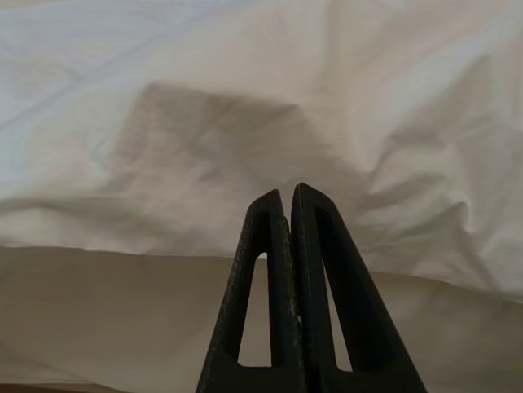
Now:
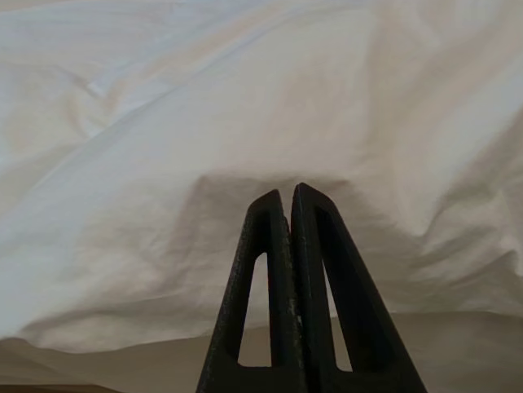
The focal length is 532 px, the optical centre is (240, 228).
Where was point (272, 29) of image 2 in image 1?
[274, 27]
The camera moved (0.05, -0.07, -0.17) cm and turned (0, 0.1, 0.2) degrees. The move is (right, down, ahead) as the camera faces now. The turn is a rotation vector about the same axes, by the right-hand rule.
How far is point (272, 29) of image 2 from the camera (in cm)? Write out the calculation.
In image 1: (274, 27)
Lens distortion: small
Corrected for the turn = (274, 27) rotated by (0, -0.1, -0.2) degrees = (272, 27)
Disparity in y = 27 − 29 = -2 px, too small to triangulate
Depth ≈ 30.4 cm
